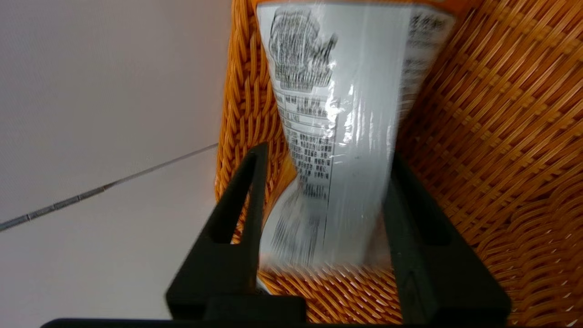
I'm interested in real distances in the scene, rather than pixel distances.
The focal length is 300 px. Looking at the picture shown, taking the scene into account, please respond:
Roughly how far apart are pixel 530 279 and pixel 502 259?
20 millimetres

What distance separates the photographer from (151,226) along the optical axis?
22.5cm

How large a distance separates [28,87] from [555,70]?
0.715 feet

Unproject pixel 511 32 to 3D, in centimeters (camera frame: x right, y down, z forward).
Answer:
(9.5, -5.9, 12.8)

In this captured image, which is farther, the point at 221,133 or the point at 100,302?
the point at 100,302

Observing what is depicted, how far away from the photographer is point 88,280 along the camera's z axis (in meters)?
0.218

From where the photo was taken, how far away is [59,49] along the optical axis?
116mm

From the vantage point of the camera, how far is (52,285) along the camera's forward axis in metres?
0.202

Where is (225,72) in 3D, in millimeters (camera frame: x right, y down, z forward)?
(-41, -56, 177)

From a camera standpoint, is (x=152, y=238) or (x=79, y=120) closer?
(x=79, y=120)

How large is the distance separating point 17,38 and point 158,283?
24.8 cm

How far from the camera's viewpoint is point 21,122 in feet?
0.405

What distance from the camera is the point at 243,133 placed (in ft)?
0.643

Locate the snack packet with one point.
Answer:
(355,90)

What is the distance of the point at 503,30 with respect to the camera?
0.130 metres

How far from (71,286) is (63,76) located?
0.165m

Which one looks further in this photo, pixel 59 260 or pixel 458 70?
pixel 59 260

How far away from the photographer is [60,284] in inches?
8.09
